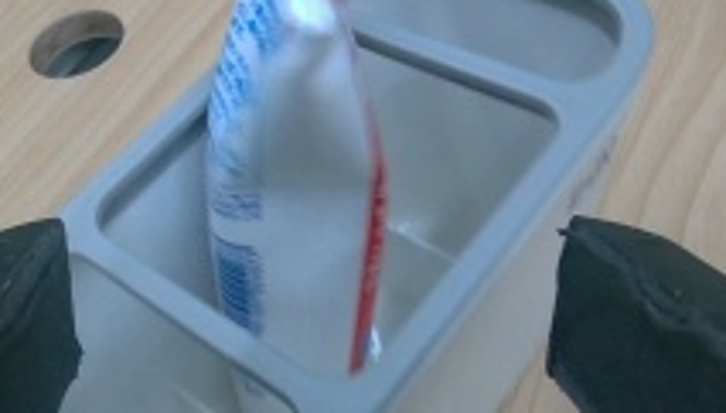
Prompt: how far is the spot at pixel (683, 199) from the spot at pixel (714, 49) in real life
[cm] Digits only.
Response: 8

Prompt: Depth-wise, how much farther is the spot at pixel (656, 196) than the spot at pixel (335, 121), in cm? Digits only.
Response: 14

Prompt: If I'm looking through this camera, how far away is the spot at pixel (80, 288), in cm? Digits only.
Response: 14

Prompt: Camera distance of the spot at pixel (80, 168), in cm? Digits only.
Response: 31

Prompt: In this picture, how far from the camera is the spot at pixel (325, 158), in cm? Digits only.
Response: 13

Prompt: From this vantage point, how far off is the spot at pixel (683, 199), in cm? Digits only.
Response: 27

